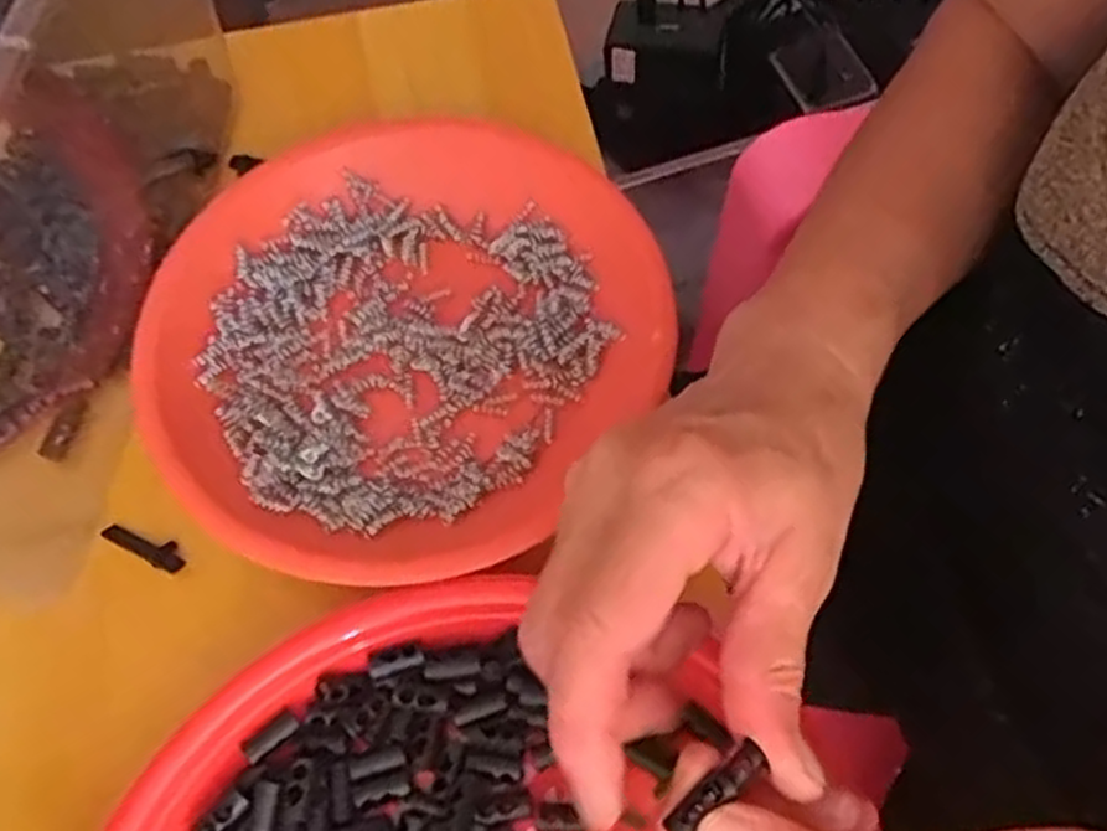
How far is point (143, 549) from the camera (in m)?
0.341
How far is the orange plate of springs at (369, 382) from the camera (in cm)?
35.7
